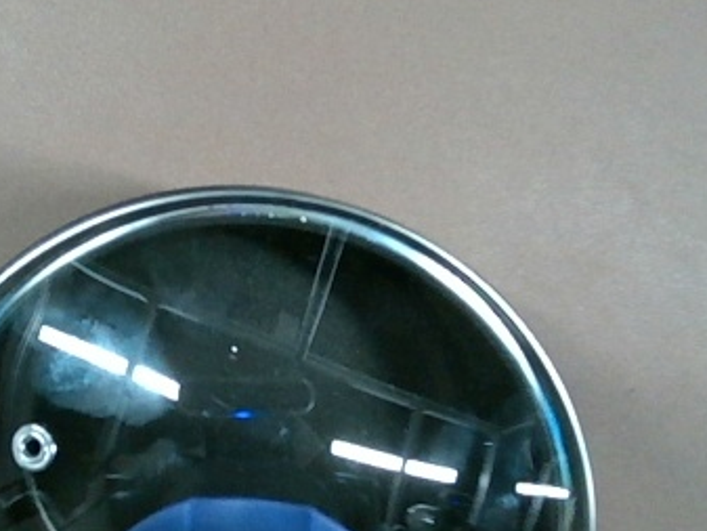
1. Can you measure pixel (546,36) to pixel (97,135)? (in inches) Just the number.
5.7
2. Tell which is farther away: pixel (363,271) or pixel (97,135).
pixel (97,135)
3. Pixel (567,181) closer than pixel (412,338)?
no
